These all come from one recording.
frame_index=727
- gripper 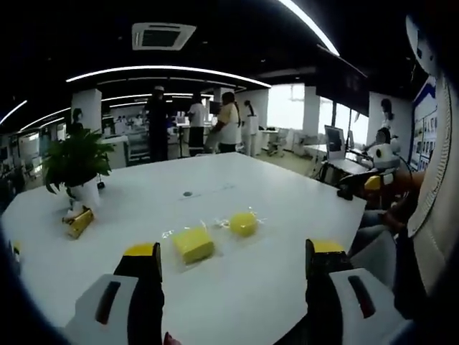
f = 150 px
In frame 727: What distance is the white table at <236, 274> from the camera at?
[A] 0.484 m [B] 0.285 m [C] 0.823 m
B
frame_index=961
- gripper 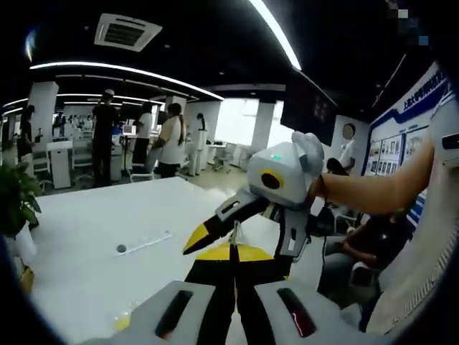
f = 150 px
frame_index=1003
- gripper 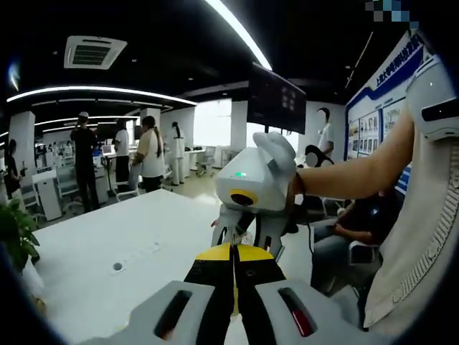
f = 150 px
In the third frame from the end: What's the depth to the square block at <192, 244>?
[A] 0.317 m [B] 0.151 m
A
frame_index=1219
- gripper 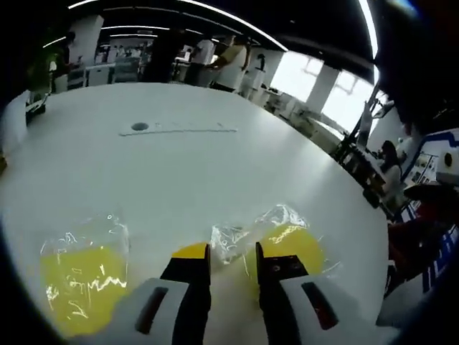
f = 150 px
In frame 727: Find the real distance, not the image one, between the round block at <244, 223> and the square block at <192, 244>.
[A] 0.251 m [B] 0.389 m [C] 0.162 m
C
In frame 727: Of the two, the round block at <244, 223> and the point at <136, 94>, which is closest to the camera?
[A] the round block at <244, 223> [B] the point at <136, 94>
A
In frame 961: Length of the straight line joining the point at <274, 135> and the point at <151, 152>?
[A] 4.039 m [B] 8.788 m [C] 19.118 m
A
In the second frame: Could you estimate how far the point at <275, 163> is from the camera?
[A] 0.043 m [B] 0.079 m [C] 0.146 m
C
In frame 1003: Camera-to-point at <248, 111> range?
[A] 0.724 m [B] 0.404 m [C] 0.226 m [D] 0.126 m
A
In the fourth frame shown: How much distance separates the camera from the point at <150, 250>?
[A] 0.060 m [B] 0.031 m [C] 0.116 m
C
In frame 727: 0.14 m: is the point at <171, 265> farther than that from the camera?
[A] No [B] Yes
B
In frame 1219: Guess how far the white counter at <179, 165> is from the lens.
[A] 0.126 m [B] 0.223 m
B
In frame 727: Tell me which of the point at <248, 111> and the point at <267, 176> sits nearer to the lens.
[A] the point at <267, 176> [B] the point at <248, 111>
A
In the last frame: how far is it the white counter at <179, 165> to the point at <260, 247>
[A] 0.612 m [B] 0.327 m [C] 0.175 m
C
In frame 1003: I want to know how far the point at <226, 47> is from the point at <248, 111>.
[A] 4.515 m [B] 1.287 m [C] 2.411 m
C
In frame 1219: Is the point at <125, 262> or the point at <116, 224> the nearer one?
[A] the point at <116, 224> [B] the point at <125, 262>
B
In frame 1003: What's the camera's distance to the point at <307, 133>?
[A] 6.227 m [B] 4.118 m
B
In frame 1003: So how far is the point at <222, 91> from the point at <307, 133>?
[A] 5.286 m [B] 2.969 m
B
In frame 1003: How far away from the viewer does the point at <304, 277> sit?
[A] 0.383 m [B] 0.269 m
A
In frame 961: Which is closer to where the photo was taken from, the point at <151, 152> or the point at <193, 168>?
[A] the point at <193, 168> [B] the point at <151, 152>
B
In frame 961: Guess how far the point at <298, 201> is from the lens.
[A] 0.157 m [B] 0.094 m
A
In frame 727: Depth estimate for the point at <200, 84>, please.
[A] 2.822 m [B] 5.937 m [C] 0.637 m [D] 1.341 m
B
